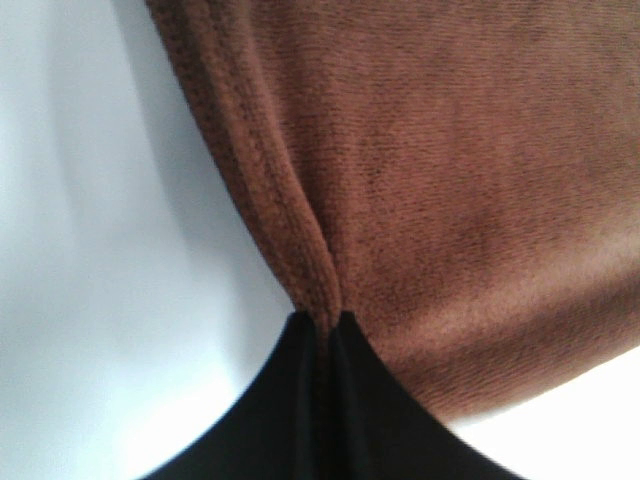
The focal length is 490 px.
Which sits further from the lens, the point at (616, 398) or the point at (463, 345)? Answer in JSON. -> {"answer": "point at (616, 398)"}
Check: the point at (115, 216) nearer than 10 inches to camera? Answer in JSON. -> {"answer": true}
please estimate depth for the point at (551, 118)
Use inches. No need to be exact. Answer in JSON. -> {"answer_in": 8}
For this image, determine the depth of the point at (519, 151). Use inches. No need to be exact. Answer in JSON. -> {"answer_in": 7}
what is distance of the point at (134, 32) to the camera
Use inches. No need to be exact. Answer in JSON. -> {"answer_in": 4}
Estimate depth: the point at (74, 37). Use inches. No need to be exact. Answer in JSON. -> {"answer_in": 4}
